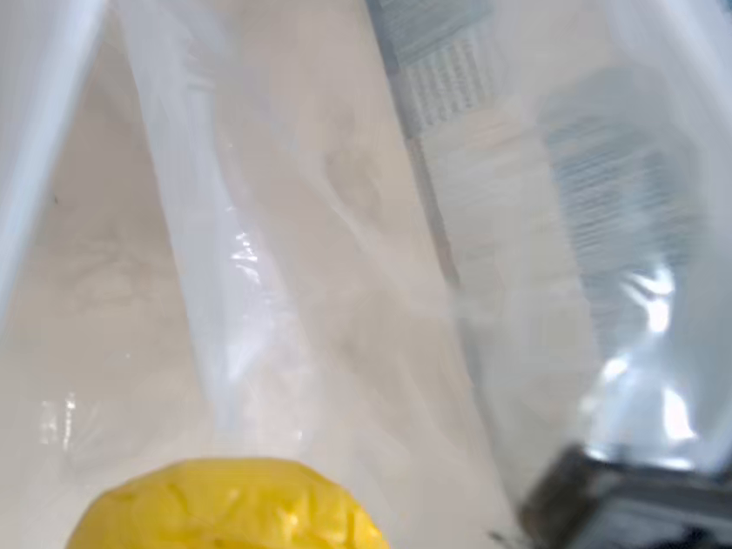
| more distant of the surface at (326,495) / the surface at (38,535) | the surface at (38,535) |
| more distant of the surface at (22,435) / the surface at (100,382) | the surface at (100,382) |
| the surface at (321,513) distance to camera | 71 millimeters |
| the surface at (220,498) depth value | 68 millimeters |
